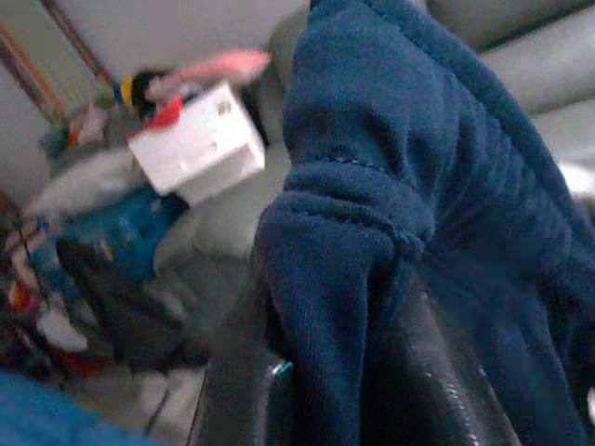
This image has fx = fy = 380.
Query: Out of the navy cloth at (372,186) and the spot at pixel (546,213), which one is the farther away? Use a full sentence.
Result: Of the two, the navy cloth at (372,186) and the spot at pixel (546,213), the farther is the spot at pixel (546,213).
